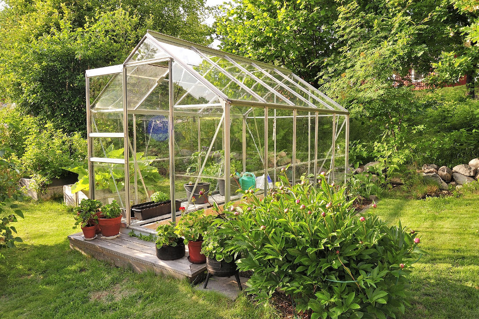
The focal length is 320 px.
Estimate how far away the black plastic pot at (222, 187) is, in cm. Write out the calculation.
Opposite edges: (218, 186), (238, 186)
Actual size ~ 32.4 cm
Apparent size = 238 - 218 = 20 px
Depth = focal length * actual size / apparent size = 320 * 32.4 / 20 = 518.4 cm
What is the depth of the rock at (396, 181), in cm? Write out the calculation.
Opposite edges: (389, 181), (402, 181)
Actual size ~ 31.7 cm
Apparent size = 402 - 389 = 13 px
Depth = focal length * actual size / apparent size = 320 * 31.7 / 13 = 780.3 cm
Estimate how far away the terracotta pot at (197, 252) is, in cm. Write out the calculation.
Opposite edges: (196, 241), (196, 264)
Actual size ~ 26.1 cm
Apparent size = 264 - 241 = 23 px
Depth = focal length * actual size / apparent size = 320 * 26.1 / 23 = 363.1 cm
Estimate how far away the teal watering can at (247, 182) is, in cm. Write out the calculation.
Opposite edges: (247, 172), (247, 190)
Actual size ~ 27.2 cm
Apparent size = 190 - 172 = 18 px
Depth = focal length * actual size / apparent size = 320 * 27.2 / 18 = 483.6 cm
